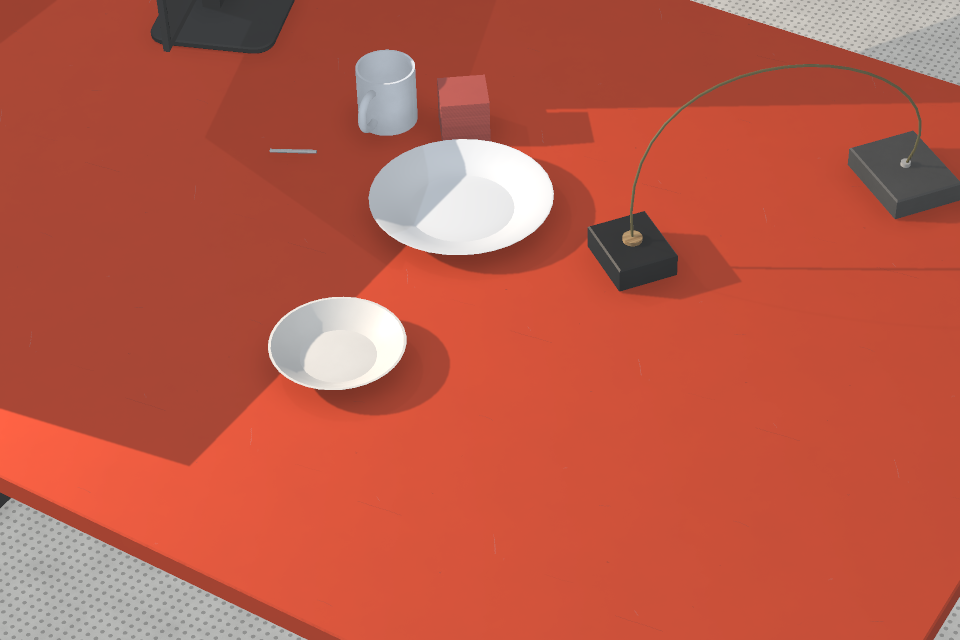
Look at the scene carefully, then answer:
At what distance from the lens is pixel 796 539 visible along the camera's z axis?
2.39m

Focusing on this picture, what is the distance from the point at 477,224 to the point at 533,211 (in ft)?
0.23

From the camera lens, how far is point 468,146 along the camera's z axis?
2.86 metres

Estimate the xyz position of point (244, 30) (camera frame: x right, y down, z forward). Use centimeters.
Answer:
(-31.3, -38.5, 307.8)

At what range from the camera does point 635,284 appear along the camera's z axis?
2.68 meters

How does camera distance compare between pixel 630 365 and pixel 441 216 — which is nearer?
pixel 630 365

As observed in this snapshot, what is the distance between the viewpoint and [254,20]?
10.155 feet

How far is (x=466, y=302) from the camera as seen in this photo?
2675 millimetres

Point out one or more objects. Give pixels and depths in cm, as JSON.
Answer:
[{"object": "block", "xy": [464, 108], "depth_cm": 286.3}]

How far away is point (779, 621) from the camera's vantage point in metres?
2.31

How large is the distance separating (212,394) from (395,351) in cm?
20.9

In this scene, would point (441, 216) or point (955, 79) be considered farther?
point (955, 79)

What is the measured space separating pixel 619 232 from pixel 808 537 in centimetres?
49.2

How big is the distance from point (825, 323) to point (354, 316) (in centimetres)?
53.7

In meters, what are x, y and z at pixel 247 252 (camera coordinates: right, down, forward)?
(-0.276, -0.080, 2.751)

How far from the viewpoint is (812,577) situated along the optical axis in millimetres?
2348

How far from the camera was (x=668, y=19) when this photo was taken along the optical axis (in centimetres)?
309.3

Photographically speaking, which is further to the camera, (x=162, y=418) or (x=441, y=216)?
(x=441, y=216)
